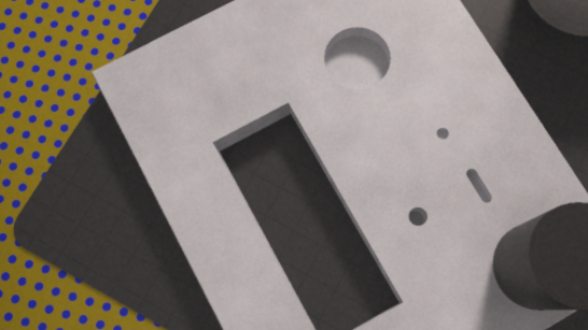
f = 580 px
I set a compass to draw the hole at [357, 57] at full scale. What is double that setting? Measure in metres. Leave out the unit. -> 0.033
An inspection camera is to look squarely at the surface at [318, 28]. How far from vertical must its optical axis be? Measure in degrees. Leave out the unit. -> 0
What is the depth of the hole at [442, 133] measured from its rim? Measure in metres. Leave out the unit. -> 0.004
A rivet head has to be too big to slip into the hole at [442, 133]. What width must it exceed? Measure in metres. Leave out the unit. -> 0.006
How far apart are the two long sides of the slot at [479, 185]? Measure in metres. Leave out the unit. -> 0.005
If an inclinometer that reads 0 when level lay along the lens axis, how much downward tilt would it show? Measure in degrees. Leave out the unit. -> 75
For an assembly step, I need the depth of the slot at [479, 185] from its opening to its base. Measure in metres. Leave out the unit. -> 0.006
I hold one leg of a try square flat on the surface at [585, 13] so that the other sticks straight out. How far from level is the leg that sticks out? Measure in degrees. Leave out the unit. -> 2
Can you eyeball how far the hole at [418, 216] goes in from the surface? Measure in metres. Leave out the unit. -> 0.011
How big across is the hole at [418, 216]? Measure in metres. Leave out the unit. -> 0.009
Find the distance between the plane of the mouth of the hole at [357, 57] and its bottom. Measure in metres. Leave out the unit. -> 0.010
